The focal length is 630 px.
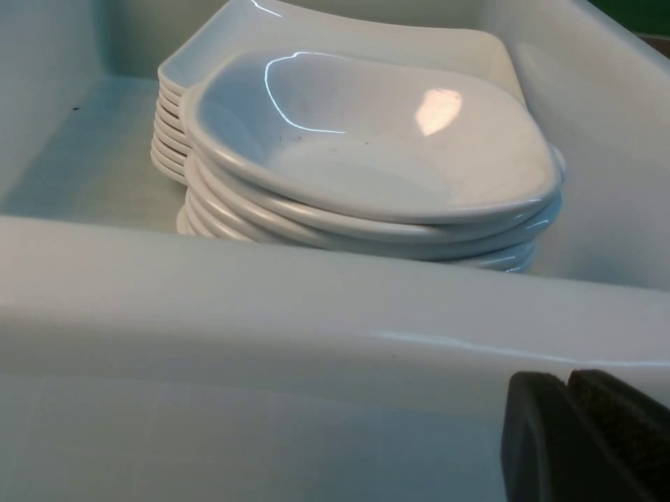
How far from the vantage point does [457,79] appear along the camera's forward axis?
264 millimetres

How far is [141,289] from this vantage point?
0.414 feet

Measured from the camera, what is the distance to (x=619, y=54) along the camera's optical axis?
350 millimetres

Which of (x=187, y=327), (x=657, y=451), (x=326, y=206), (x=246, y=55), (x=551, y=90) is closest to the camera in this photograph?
(x=657, y=451)

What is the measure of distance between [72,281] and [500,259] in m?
0.13

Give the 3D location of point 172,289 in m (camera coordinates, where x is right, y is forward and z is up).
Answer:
(-0.033, 0.127, -0.008)

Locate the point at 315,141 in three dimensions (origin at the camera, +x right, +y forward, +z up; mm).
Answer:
(-8, 259, 45)

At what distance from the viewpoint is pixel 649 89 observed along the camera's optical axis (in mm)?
316

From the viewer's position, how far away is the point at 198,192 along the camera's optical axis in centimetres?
20.7

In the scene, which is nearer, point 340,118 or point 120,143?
point 340,118

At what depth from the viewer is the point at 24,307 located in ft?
0.40

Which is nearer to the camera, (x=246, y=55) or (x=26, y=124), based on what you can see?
(x=246, y=55)

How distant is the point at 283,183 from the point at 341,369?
0.252 ft

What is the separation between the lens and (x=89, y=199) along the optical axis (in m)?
0.41

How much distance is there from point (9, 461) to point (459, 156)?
211 mm

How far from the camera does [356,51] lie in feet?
1.67

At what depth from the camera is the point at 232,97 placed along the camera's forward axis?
0.789 ft

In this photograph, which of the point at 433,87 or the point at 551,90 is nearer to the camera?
the point at 433,87

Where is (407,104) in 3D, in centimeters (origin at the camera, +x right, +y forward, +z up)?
(3.1, 26.8, 6.2)

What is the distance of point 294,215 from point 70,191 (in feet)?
0.92

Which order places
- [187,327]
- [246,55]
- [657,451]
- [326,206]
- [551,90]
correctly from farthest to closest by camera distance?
[551,90]
[246,55]
[326,206]
[187,327]
[657,451]

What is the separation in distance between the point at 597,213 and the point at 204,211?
0.23m
